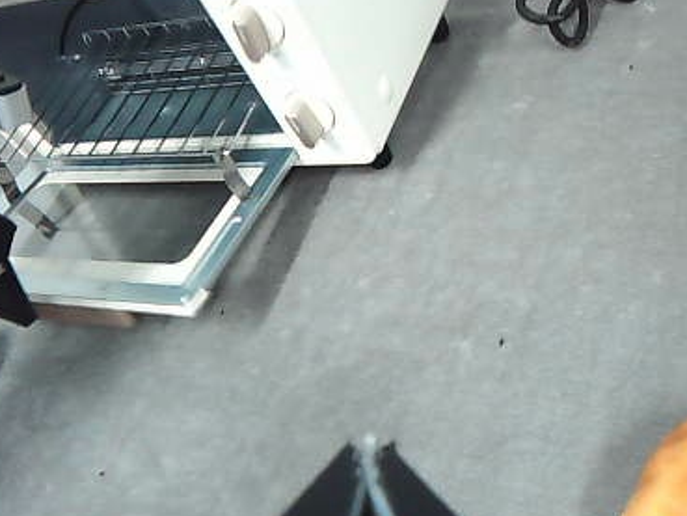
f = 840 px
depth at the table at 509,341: 0.489 metres
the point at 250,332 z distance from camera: 0.582 metres
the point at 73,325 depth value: 0.668 metres
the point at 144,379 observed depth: 0.596 metres
